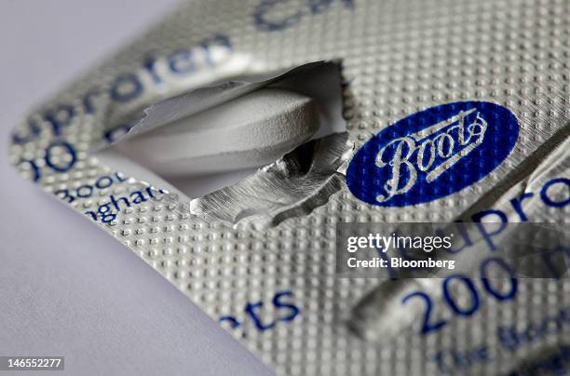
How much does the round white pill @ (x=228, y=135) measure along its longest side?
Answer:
around 0.011 meters
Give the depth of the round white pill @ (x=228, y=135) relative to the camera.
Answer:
Close to 0.064 meters.
